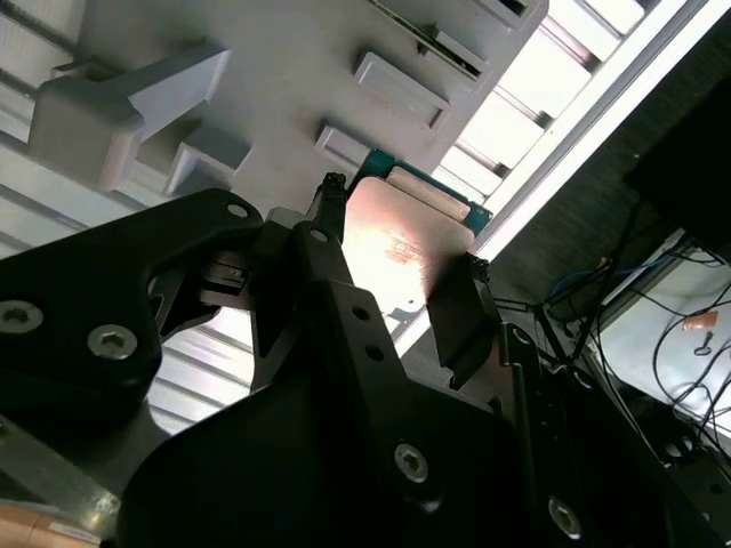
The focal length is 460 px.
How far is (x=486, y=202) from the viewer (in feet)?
1.03

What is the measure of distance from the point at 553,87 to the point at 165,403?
1.365ft

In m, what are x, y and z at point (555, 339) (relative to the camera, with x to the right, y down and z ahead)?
(0.491, 0.173, 1.155)

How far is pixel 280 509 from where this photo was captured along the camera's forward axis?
0.06 metres

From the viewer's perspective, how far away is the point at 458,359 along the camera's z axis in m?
0.13

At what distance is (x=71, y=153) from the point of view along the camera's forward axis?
147 mm

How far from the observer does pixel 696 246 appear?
1.02 m

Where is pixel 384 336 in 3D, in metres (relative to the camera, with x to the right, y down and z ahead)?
(0.004, 0.012, 0.083)

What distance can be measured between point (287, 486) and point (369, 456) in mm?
12

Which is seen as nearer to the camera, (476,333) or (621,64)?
(476,333)

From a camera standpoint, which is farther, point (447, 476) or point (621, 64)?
point (621, 64)

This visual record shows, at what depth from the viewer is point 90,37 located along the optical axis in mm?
255

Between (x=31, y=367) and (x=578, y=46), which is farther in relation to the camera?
(x=578, y=46)

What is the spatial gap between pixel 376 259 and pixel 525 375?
63mm

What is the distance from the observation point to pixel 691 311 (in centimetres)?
124.7

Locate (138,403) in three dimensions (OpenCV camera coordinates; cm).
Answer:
(-3.2, 1.9, 6.4)

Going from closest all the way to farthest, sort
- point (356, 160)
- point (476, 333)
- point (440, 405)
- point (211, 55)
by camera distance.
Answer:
point (440, 405) → point (476, 333) → point (211, 55) → point (356, 160)

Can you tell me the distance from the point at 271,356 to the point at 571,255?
1.38 m

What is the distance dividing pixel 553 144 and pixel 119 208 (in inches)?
11.78

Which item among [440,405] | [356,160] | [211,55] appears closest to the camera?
[440,405]

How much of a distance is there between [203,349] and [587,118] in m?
0.34

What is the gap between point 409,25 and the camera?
9.61 inches

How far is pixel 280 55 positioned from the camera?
0.26 m
